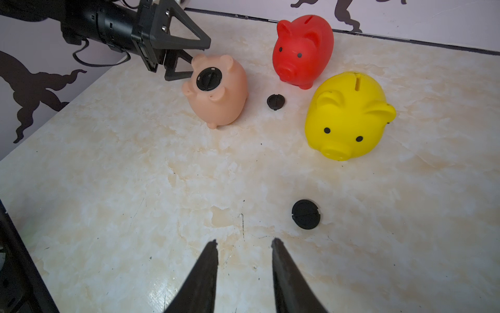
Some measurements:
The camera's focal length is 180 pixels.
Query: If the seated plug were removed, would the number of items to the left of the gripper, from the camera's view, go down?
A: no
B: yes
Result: B
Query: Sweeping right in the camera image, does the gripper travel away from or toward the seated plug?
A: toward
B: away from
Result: B
